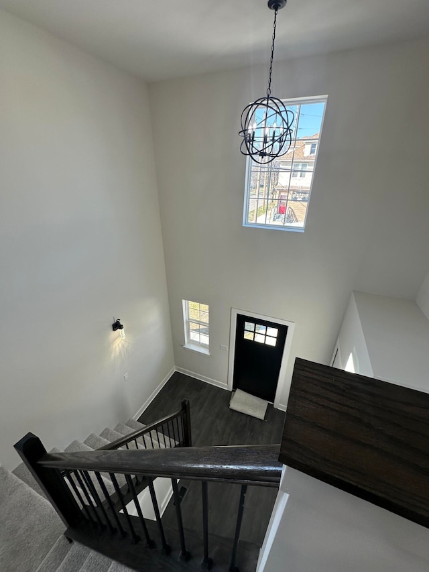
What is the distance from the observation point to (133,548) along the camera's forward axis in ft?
4.55

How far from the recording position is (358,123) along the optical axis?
2.75 meters

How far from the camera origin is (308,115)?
119 inches

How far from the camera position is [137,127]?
3488 millimetres

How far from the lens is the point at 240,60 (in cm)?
281

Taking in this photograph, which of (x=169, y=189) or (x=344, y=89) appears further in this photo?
(x=169, y=189)

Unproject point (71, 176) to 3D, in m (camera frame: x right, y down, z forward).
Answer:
(-1.53, -1.17, 2.75)

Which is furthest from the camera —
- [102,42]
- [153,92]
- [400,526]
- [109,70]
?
[153,92]

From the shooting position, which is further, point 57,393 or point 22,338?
point 57,393

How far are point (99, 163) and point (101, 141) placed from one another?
0.25 metres

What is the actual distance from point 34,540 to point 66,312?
1922 mm

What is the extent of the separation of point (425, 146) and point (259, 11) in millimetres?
2018

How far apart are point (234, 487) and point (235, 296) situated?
2.79m

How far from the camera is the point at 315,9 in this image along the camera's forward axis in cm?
199

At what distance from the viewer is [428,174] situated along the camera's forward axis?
8.73 ft

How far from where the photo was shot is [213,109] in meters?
3.31

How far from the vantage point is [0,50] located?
2.01 metres

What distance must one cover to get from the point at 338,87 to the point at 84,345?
13.6 ft

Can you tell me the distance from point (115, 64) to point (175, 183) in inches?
58.6

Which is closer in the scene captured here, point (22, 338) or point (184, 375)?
point (22, 338)

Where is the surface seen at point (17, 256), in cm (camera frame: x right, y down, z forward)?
(-181, -27, 236)

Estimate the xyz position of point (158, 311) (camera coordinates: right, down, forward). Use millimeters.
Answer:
(-1038, 473, 4766)

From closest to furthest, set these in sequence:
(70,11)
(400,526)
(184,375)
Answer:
(400,526), (70,11), (184,375)
